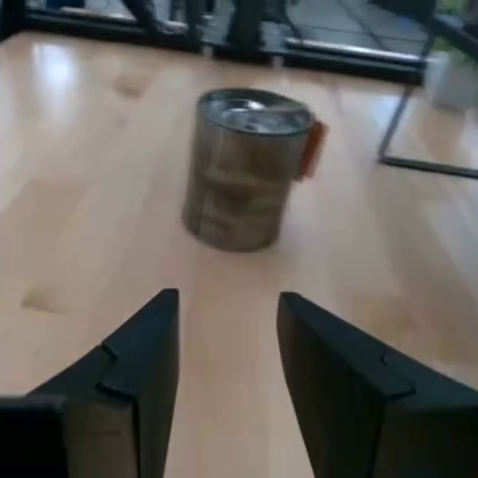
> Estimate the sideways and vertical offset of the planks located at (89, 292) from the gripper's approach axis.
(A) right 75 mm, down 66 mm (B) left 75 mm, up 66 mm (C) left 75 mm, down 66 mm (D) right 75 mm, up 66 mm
(C) left 75 mm, down 66 mm
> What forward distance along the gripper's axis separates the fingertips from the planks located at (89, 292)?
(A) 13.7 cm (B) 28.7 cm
(A) 13.7 cm
